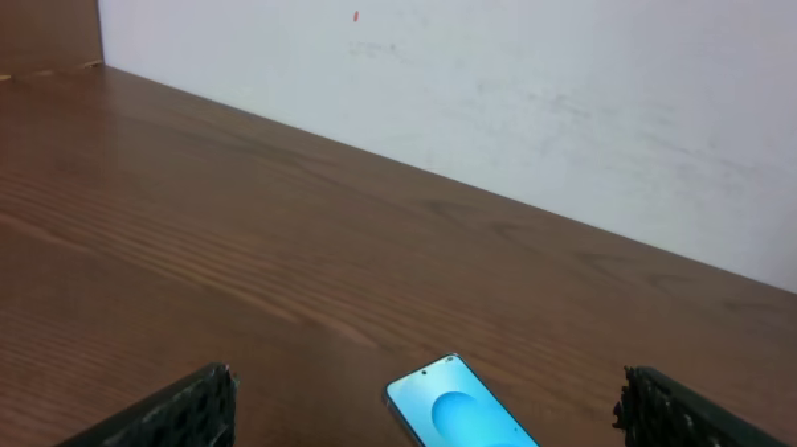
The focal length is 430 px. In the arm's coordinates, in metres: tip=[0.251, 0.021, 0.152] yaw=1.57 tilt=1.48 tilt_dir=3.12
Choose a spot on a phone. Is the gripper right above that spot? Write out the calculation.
Phone: at (474, 443)
Spot straight below the gripper: below the image
Error right in the image ≈ 0.077 m
Error up in the image ≈ 0.096 m
Image right, in the arm's axes = (cos(yaw), sin(yaw)) = (cos(1.57), sin(1.57)) = (0.001, 1.000)
Image up, in the arm's axes = (-sin(yaw), cos(yaw)) = (-1.000, 0.001)
Move = error right · image right + error up · image up = 0.077 · (0.001, 1.000) + 0.096 · (-1.000, 0.001) = (-0.096, 0.077) m
New position = tip + move = (0.251, 0.021) + (-0.096, 0.077) = (0.155, 0.098) m
Distance to move = √((-0.096)² + 0.077²) = 0.123 m
Lined up (within 0.02 m)? 0.123 ≥ 0.02, so no
